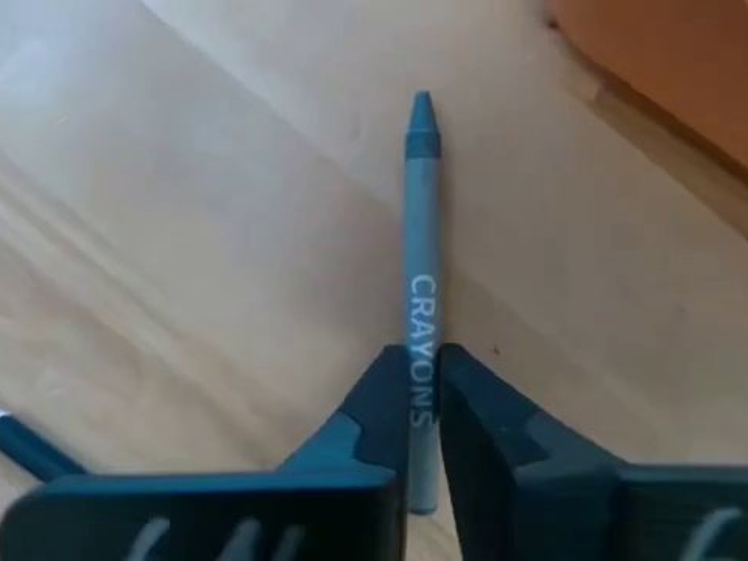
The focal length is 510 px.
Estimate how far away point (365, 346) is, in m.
0.100
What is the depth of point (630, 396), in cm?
9.8
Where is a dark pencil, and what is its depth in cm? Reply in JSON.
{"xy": [8, 437], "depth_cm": 10.1}
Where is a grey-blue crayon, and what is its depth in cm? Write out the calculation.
Location: (419, 234)
Opposite edges: (420, 91), (427, 514)
Size in pixels = sqrt((427 - 420)^2 + (514 - 91)^2) = 423 px
True size ≈ 8.1 cm
Depth = focal length * true size / size in pixels = 510 * 8.1 / 423 = 9.8 cm
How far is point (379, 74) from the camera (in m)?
0.098
